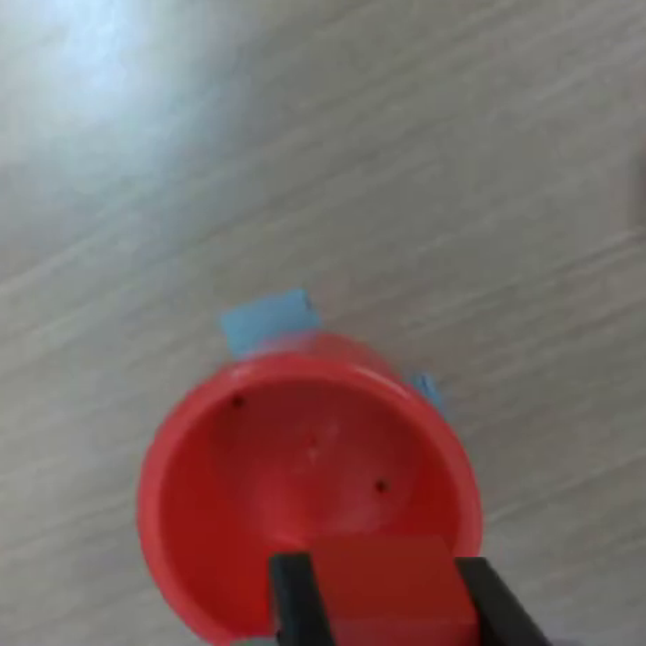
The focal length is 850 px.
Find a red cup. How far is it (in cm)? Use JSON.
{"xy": [305, 443], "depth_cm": 30.6}
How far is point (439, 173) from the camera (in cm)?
28.6
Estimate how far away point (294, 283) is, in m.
0.300
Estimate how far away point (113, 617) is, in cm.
33.7
